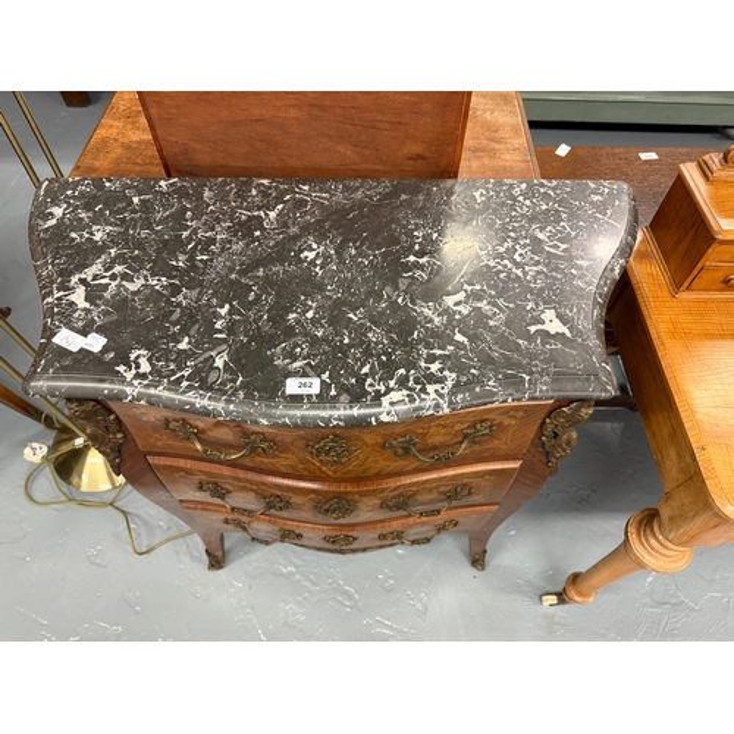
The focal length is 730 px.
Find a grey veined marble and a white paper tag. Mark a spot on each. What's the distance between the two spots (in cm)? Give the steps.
Grey veined marble: pixel (325, 294), depth ≈ 100.9 cm
White paper tag: pixel (80, 341), depth ≈ 95.7 cm
Difference across the image ≈ 32.7 cm
Depth difference = 100.9 - 95.7 = 5.2 cm
Distance = sqrt(difference across the image^2 + depth difference^2) = sqrt(32.7^2 + 5.2^2) = 33.1 cm
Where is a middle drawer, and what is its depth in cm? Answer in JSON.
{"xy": [333, 492], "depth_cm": 112.3}
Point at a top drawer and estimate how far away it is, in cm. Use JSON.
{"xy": [339, 442], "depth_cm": 98.1}
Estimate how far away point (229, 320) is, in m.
0.983
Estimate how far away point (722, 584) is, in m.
1.561
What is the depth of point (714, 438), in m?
1.113
